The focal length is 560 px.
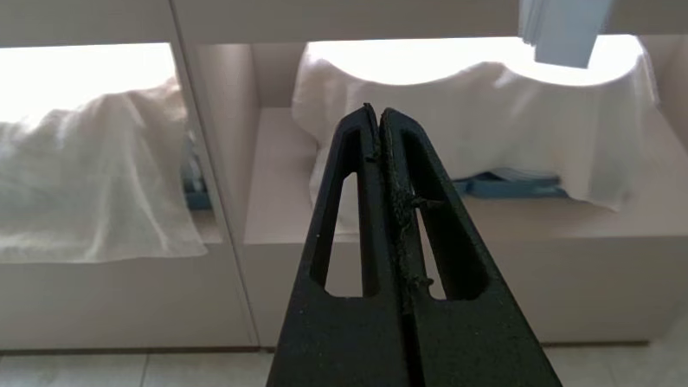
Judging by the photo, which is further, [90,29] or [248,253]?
[248,253]

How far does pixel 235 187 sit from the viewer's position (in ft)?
2.88

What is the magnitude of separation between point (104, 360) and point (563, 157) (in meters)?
1.01

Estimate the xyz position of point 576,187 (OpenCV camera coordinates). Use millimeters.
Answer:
(361, -10, 884)

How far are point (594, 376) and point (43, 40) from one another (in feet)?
3.88

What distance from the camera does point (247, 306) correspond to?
1074mm

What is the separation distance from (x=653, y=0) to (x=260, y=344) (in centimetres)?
93.6

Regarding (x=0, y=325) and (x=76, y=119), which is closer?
(x=76, y=119)

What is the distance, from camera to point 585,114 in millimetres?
821

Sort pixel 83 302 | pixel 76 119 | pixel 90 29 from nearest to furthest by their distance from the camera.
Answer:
1. pixel 90 29
2. pixel 76 119
3. pixel 83 302

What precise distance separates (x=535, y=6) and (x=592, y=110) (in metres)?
0.50

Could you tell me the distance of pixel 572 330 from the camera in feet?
3.83

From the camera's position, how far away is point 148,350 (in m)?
1.23

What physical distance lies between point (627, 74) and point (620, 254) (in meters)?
0.32

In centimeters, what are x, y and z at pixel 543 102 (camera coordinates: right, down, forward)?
(29.1, -13.3, 82.1)

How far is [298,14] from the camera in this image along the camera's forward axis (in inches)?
23.47

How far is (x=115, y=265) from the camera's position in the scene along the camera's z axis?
0.96 metres

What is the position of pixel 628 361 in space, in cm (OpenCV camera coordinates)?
(60.2, 35.4, 122.5)

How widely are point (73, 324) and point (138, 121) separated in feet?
1.64

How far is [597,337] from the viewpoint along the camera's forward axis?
3.921 feet

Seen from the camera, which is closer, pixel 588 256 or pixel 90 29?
pixel 90 29

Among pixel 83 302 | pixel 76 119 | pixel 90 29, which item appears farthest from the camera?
pixel 83 302

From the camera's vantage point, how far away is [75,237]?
927 mm
